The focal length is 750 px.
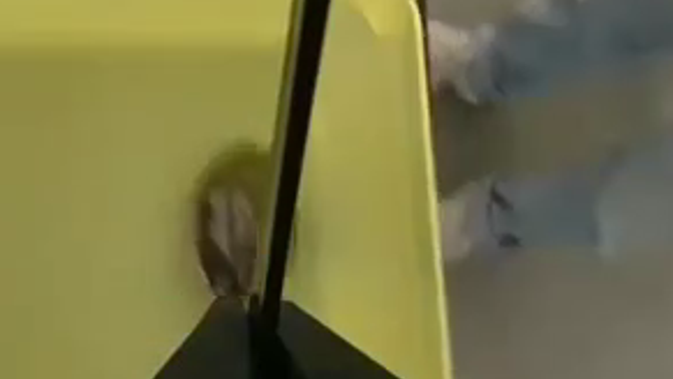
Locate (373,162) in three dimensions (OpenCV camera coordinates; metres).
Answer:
(0.011, -0.009, 0.253)

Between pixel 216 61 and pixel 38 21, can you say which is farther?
pixel 216 61

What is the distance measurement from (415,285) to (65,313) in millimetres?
113

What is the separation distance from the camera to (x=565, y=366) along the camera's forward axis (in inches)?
52.50

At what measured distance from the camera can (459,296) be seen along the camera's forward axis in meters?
1.24

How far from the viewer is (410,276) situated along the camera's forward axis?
0.788 feet

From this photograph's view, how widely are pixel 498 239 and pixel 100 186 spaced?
1.00 metres

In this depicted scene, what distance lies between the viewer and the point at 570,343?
4.403 feet

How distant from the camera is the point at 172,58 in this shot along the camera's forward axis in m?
0.26

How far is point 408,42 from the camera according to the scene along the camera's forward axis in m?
0.23

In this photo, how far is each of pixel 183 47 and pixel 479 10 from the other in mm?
1165

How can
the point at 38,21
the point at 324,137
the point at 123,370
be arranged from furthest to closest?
the point at 324,137
the point at 123,370
the point at 38,21

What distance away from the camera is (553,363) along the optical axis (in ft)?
4.34

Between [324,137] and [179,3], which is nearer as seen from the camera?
[179,3]

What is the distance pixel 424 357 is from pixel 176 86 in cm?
12.2

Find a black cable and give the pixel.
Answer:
(304, 33)

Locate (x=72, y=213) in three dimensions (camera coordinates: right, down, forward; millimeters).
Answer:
(-88, 8, 241)

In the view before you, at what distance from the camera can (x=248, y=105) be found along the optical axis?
27.2 centimetres
